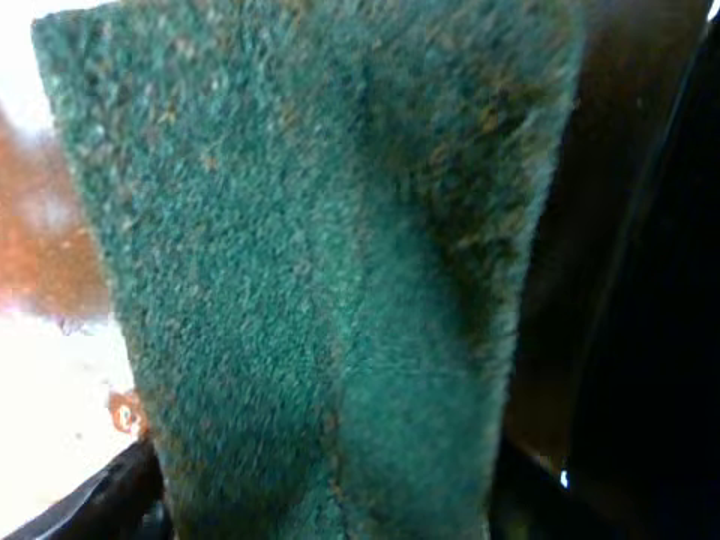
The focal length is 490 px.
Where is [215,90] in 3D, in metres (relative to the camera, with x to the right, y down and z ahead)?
(-0.016, -0.020, 0.052)

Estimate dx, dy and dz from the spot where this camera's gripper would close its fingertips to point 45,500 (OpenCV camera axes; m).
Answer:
(-0.057, 0.014, 0.000)

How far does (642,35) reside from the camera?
0.250ft

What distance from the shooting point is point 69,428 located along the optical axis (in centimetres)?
9.0

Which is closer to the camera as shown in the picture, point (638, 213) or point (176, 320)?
point (176, 320)

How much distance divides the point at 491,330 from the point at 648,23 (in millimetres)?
53

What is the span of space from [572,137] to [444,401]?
0.047m

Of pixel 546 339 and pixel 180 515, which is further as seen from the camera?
pixel 546 339

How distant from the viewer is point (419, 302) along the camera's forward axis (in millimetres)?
63

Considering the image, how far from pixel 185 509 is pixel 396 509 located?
0.032m

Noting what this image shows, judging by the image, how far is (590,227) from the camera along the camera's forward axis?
8.7 centimetres

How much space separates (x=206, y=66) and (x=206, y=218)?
0.055 ft

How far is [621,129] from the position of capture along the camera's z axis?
0.081m

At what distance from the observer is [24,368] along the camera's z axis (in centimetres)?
8.5

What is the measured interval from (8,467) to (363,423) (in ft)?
0.250

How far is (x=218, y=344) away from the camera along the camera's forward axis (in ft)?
0.207

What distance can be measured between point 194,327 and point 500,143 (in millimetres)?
44

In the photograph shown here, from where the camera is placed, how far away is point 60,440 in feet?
0.297

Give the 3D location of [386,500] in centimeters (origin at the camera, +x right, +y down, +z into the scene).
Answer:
(0.4, 3.5, 7.4)

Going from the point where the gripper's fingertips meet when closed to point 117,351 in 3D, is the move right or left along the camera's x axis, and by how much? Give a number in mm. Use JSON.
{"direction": "left", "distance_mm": 36}

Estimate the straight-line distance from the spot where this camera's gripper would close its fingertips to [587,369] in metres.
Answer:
0.053

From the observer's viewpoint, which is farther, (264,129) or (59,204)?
(59,204)

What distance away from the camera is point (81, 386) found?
0.087 meters

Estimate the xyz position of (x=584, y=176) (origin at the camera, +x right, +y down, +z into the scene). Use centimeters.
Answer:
(3.7, -1.6, 8.3)
